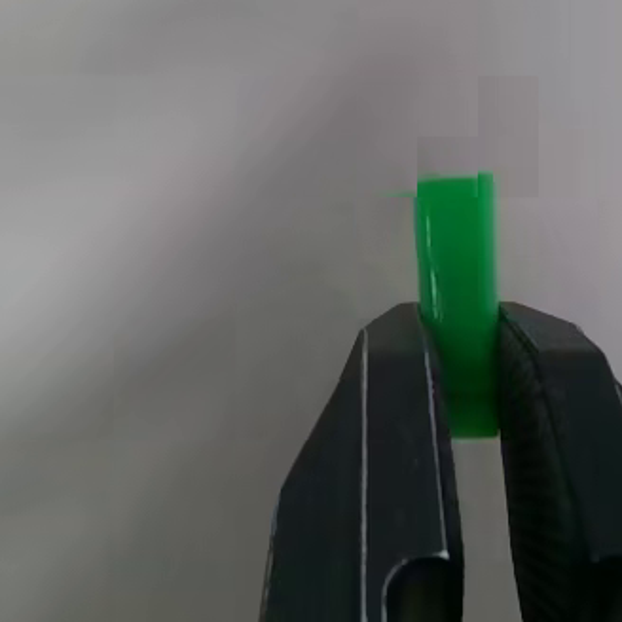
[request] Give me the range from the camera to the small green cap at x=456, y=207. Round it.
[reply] 9 centimeters or so.
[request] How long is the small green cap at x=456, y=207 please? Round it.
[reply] It measures roughly 3 centimeters.
